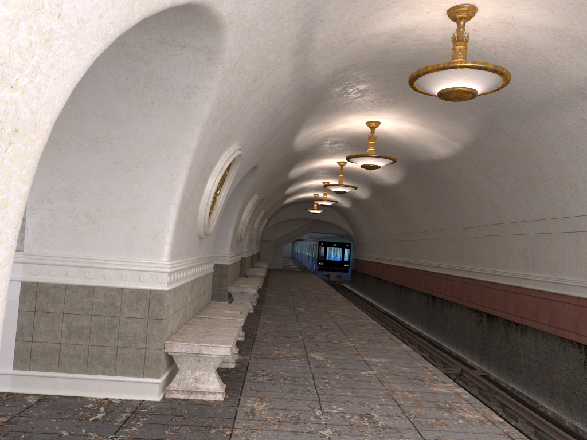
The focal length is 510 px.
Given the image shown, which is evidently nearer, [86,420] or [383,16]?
[86,420]

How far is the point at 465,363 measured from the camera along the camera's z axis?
457 inches

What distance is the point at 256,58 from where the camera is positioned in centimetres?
439

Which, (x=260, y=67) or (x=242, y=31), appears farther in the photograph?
(x=260, y=67)

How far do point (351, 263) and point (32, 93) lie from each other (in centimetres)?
2825

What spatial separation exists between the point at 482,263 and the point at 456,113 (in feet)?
13.9

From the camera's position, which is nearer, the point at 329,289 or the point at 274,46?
the point at 274,46

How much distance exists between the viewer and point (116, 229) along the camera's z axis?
4578 millimetres

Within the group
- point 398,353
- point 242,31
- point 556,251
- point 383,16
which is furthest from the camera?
point 556,251

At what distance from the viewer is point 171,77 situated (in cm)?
395

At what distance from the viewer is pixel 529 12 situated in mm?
5128

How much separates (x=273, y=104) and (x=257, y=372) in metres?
3.21

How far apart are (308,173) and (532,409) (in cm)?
1013

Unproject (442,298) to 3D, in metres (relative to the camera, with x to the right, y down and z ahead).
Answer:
(4.08, 2.14, 13.88)

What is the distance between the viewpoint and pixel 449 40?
604 centimetres

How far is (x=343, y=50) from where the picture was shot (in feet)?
19.2

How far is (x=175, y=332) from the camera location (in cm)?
511

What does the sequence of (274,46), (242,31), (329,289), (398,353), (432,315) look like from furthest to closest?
(329,289) → (432,315) → (398,353) → (274,46) → (242,31)

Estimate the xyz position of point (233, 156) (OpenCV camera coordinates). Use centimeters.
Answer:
(-71, -75, 594)

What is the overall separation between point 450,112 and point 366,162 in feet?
6.41

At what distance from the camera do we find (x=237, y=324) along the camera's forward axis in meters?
5.84

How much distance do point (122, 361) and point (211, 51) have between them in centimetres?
278

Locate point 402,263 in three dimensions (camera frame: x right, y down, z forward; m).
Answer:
(3.96, 1.59, 18.43)
